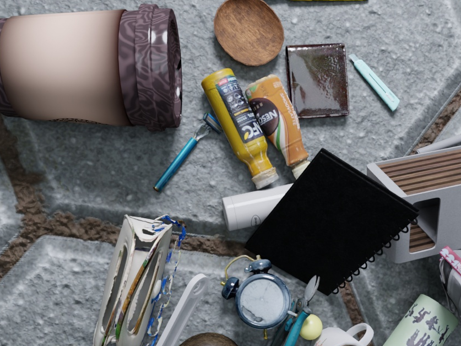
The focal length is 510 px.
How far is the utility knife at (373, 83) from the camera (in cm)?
85.2
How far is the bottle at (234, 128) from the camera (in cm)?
78.2
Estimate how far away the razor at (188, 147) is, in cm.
78.1
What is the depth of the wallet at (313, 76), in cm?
82.5
